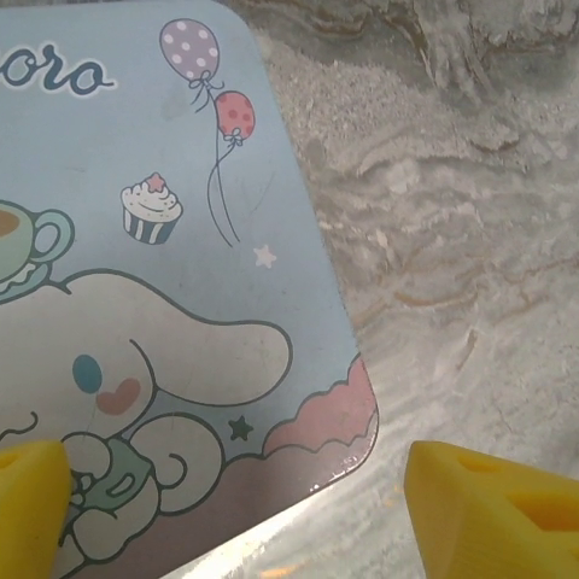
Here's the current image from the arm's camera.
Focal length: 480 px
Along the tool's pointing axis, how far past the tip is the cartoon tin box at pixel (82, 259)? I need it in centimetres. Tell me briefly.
2.6cm.

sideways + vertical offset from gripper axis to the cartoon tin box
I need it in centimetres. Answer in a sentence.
That's 3.3cm left and 3.4cm up.

